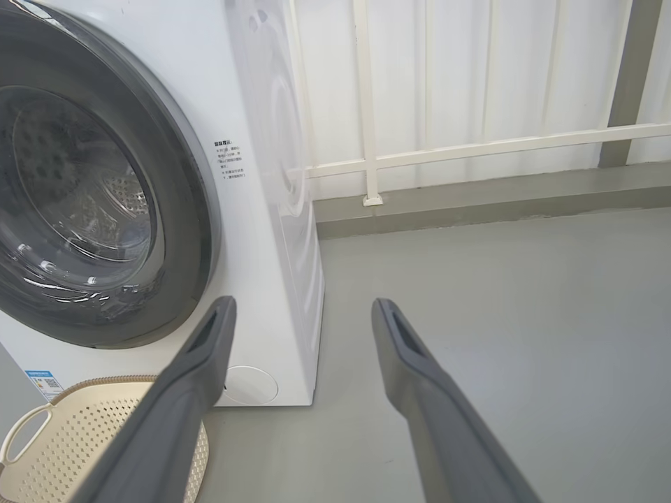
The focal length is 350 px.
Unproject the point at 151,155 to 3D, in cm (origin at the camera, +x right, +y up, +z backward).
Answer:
(-20.6, 10.9, -36.5)

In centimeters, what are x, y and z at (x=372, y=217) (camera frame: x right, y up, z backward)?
(12.3, 11.2, -114.8)

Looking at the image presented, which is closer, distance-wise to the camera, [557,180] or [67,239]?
[67,239]

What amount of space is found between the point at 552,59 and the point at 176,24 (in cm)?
113.4

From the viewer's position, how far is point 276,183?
472 millimetres

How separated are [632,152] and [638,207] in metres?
0.22

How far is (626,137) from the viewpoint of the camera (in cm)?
112.7

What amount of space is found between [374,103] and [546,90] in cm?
51.8

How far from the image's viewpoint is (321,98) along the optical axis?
3.487ft

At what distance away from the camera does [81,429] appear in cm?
54.6

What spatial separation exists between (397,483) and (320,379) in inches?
8.98

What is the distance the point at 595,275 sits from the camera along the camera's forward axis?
0.88m

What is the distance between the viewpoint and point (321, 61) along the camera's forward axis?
1014mm

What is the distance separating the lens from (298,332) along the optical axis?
0.53m

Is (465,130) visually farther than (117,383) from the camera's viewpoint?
Yes

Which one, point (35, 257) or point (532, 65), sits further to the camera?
point (532, 65)

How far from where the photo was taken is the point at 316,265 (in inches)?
29.89
